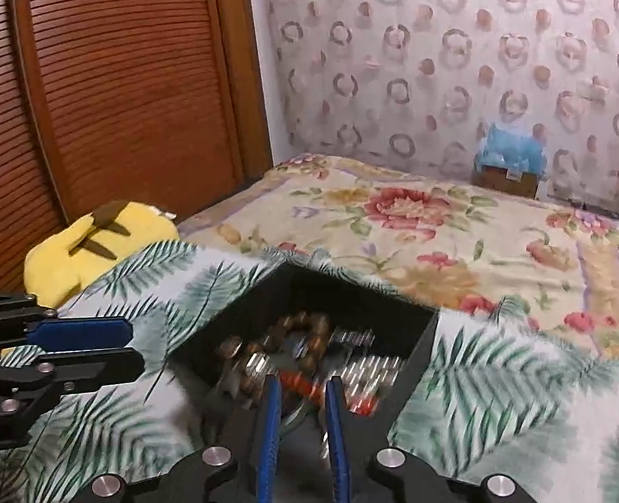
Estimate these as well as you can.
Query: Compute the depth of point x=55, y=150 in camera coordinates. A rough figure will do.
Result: around 28 inches
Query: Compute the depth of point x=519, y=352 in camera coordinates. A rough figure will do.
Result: around 9 inches
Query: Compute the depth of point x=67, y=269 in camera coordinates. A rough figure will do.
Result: around 22 inches
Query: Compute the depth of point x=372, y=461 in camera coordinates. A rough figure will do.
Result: around 3 inches
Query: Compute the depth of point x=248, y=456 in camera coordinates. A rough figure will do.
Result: around 3 inches
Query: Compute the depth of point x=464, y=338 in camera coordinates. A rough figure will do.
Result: around 10 inches
